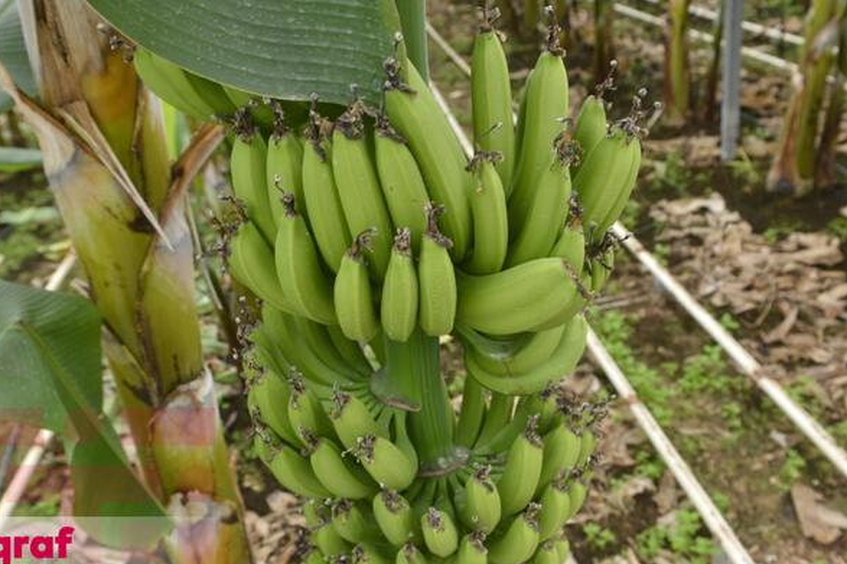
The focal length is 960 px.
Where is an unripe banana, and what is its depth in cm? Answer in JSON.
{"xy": [432, 149], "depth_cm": 66.1}
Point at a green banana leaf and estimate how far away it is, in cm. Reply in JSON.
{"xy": [38, 393], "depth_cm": 88.9}
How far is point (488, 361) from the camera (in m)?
0.77
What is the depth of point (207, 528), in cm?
104.1
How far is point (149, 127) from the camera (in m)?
0.90
